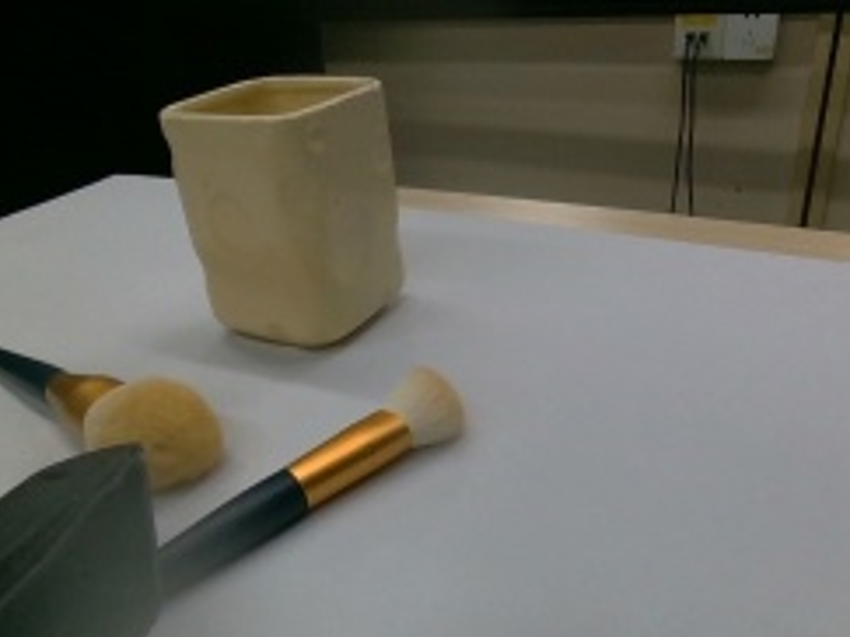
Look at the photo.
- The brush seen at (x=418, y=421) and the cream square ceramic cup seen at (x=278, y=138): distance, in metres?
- Approximately 0.129 m
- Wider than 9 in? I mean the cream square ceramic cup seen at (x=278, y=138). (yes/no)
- No
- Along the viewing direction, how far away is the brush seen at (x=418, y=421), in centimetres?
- Approximately 28.0 cm
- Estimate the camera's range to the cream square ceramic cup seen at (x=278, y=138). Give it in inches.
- Approximately 11.9 in
